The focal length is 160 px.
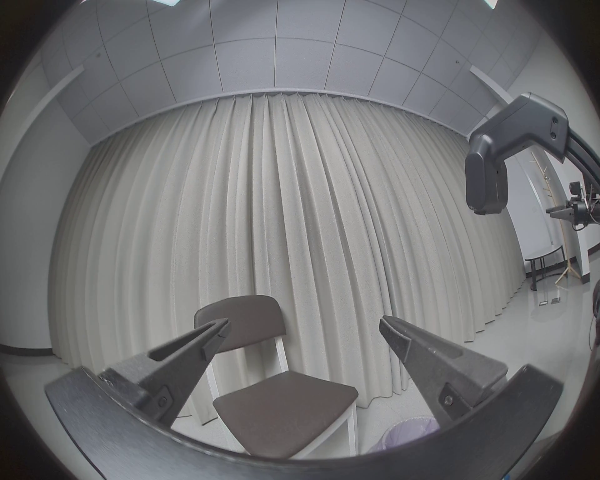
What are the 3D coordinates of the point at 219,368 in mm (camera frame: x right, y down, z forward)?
(-430, 686, 667)

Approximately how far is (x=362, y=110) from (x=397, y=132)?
0.48 meters

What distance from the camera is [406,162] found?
4.073 ft

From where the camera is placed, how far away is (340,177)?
110.8cm

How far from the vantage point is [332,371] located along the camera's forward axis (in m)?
0.73

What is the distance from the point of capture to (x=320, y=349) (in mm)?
743

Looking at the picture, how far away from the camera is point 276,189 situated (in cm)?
101.2

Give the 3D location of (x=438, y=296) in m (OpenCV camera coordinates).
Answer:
(0.989, 0.397, 0.893)

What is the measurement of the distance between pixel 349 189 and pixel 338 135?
0.59m

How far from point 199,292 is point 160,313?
0.969 feet

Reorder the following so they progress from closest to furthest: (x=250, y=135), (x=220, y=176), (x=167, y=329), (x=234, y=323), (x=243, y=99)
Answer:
(x=234, y=323), (x=167, y=329), (x=220, y=176), (x=250, y=135), (x=243, y=99)

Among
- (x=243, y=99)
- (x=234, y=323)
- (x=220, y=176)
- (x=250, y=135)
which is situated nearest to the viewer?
(x=234, y=323)

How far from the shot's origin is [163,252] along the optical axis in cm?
81.7

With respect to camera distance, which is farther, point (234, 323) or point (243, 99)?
point (243, 99)

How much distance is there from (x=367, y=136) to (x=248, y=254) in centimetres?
146.9

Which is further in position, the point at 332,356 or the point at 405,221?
the point at 405,221

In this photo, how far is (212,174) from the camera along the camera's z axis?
1.01 meters

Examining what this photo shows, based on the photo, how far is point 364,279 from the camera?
0.91 m

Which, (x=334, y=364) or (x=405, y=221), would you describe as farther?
(x=405, y=221)

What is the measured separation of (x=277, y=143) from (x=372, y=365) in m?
1.67

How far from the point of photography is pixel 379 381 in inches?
28.33

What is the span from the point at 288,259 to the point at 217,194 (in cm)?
62.4

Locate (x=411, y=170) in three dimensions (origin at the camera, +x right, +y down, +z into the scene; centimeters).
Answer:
(100.9, -63.4, 121.3)
